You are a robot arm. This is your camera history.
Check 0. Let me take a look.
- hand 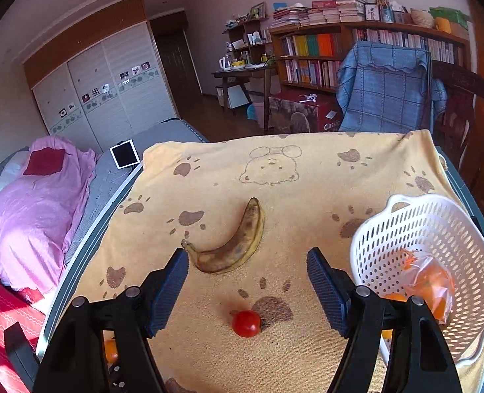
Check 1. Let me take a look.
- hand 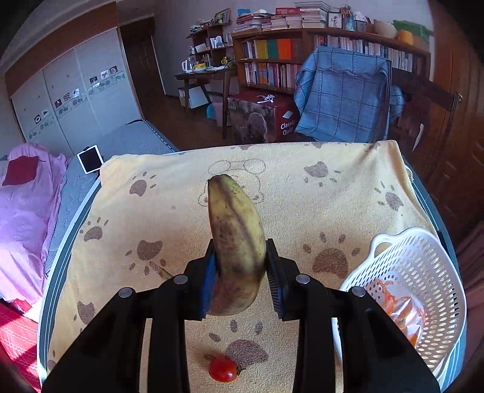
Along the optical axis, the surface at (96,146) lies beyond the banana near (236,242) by 79.1 cm.
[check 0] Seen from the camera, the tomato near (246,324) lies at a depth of 16.3 cm.
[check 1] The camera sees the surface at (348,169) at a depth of 29.3 cm.
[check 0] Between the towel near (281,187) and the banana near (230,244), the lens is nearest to the banana.
